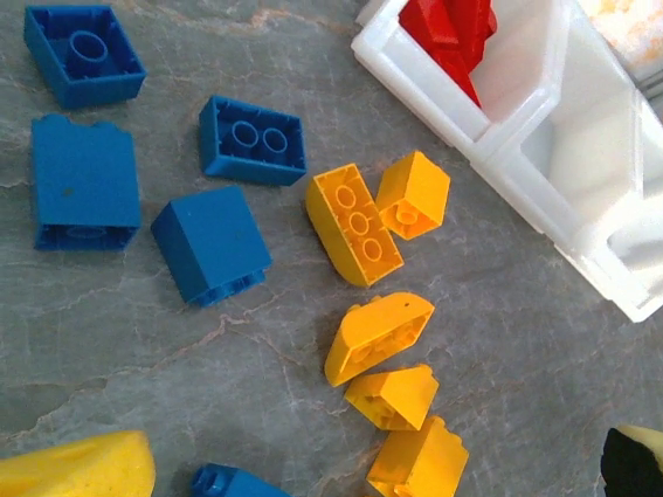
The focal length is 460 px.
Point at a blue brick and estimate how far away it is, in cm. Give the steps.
Position in the image: (78, 46)
Endpoints: (41, 73), (123, 30)
Size in the image = sqrt((123 - 41)^2 + (73 - 30)^2) = 93 px
True size ≈ 3.7 cm
Depth = focal length * true size / size in the image = 460 * 3.7 / 93 = 18.3 cm
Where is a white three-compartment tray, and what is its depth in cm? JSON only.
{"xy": [567, 140], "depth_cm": 45.2}
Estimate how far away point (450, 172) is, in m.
0.35
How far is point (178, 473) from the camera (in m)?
0.19
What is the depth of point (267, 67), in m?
0.27
